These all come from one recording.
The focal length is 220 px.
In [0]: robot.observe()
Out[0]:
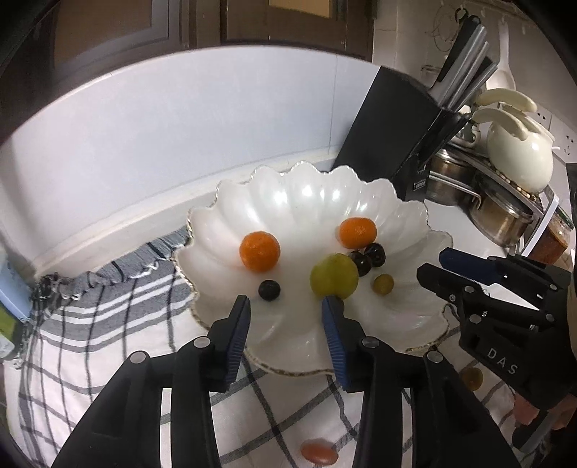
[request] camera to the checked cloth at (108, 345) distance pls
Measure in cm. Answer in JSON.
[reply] {"answer_cm": 16.9}
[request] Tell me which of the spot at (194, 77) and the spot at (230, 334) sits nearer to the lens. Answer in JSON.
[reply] {"answer": "spot at (230, 334)"}
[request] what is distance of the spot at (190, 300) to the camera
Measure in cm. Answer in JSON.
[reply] {"answer_cm": 22.2}
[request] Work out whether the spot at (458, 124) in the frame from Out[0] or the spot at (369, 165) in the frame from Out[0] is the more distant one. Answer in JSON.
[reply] {"answer": "spot at (369, 165) in the frame from Out[0]"}
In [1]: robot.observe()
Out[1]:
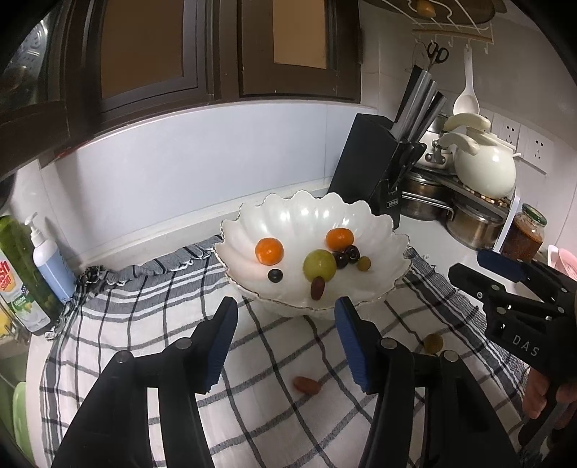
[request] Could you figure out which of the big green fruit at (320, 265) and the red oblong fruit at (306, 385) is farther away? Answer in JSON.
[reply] {"answer": "big green fruit"}
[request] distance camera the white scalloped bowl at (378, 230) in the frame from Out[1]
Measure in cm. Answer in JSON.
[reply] {"answer_cm": 35.7}
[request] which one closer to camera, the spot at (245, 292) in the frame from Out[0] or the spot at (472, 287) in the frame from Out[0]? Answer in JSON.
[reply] {"answer": "spot at (472, 287) in the frame from Out[0]"}
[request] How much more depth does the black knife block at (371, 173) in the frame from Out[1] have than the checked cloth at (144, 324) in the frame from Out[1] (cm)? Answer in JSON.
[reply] {"answer_cm": 11.0}
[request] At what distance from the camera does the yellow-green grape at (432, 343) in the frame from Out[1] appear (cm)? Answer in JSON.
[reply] {"answer_cm": 20.9}
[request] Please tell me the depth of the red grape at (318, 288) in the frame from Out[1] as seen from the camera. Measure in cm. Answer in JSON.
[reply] {"answer_cm": 28.3}
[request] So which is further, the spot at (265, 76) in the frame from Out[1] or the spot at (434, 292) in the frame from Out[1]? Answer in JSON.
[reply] {"answer": "spot at (265, 76) in the frame from Out[1]"}
